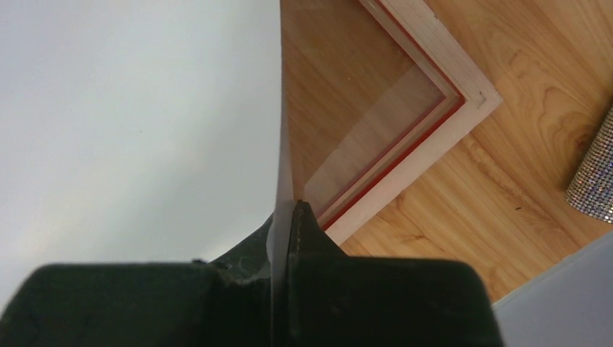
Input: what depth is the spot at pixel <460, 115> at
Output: 18 cm.
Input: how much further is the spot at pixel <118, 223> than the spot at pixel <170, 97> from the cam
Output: 4 cm.
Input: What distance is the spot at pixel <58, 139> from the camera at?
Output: 20 cm.
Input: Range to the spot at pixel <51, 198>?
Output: 22 cm.
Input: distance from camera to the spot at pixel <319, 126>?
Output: 20 cm.
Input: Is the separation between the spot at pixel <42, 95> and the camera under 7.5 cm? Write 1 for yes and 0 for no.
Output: 0
